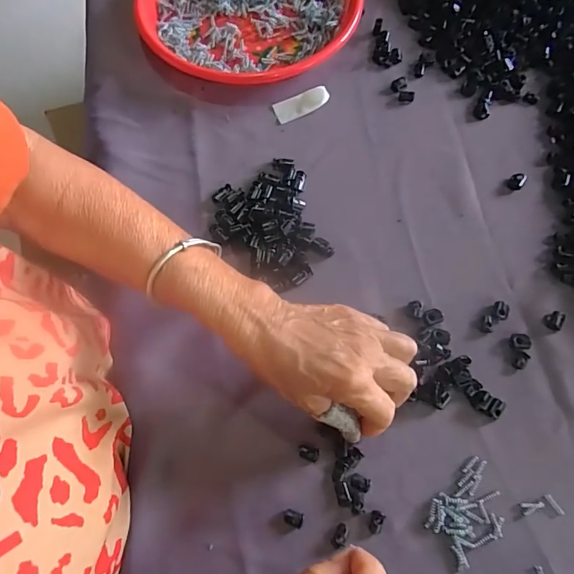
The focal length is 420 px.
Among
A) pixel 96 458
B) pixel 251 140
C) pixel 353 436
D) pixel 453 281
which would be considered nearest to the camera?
pixel 96 458

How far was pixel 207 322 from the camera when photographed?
273 mm

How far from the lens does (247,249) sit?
1.231 ft

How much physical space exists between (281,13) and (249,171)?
0.669 feet

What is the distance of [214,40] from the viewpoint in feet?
1.508

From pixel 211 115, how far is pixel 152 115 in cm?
5.9

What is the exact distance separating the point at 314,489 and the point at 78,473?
0.161 meters

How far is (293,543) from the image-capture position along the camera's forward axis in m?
0.298

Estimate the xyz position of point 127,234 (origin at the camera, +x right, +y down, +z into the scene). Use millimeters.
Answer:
(-100, -33, 265)

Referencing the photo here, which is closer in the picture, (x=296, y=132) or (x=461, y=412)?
(x=461, y=412)

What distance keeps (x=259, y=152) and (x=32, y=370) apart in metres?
0.282

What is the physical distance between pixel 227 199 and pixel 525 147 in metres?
0.292

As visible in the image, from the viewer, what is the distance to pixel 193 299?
0.886 feet

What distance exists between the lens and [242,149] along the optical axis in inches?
16.46

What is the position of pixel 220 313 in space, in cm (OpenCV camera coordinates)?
(-4.2, 1.7, 26.8)

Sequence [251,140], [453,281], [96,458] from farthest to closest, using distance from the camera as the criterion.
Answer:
[251,140] > [453,281] > [96,458]

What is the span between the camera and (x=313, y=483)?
1.020 ft

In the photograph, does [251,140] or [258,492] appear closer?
[258,492]

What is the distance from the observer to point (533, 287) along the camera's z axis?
35.9cm

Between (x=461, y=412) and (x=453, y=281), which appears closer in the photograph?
(x=461, y=412)

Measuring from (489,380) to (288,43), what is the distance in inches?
15.47

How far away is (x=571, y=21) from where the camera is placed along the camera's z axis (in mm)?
437

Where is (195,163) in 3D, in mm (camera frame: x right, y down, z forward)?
(-89, -120, 412)
